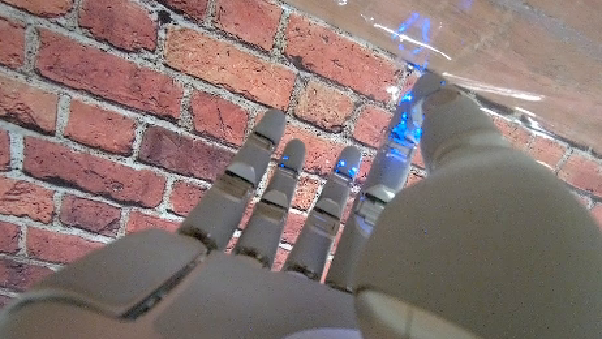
What's the 3D distance pixel (183,43) to pixel (508,52), in mm? Just the number. Answer: 397
Which is further into the scene, pixel (502,81) or pixel (243,134)? Answer: pixel (243,134)
Checking: how far is pixel (390,93) from my camera right now, in mm? Just the number. Answer: 473
Pixel (123,69): less than 300 mm from camera? Yes or no? Answer: no
How far into the scene is pixel (508,52), counting from the camera, in mm? Just the number. Answer: 277
How far off is pixel (183,43) from whoever took this picture, in mm? Just the number. Answer: 433
